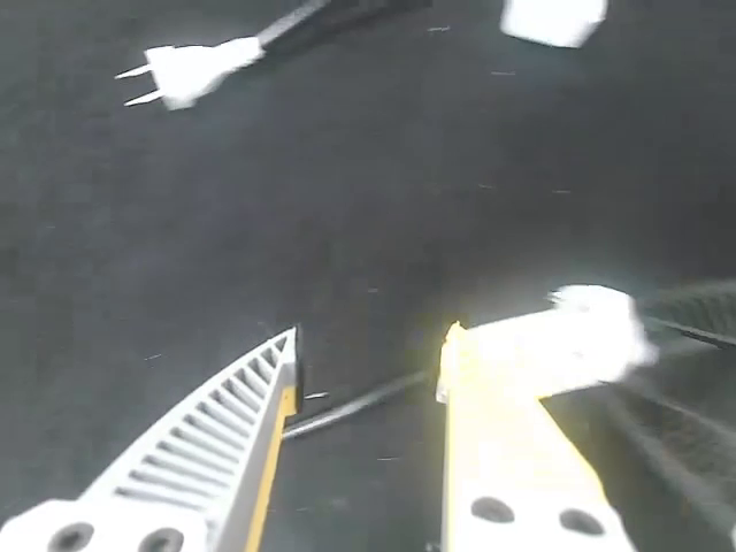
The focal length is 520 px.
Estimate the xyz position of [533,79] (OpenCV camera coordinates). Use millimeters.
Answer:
(83, -88, 245)

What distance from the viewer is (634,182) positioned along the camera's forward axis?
237 millimetres

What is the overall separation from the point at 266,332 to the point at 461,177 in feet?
0.36

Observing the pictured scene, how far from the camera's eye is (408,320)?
224mm

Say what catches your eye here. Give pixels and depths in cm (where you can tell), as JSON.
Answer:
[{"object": "thin cord", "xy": [358, 404]}, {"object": "loose plug", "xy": [197, 71], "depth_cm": 23.9}]

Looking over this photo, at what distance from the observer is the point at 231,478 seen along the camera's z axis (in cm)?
8.1

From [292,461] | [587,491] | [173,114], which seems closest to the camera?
[587,491]

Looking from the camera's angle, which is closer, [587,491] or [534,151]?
[587,491]

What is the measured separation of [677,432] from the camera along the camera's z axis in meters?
0.13

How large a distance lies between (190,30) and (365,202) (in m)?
0.12

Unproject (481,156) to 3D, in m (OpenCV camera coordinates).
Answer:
(0.057, -0.051, 0.237)

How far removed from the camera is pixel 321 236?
22.8 centimetres

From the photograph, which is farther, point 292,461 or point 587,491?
point 292,461

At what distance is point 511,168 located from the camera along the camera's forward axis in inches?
9.31

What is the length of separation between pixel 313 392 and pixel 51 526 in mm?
152

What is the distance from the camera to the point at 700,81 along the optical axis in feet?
0.81

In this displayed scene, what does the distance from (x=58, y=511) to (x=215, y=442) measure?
0.03 meters

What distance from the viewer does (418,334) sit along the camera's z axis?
22.3 centimetres
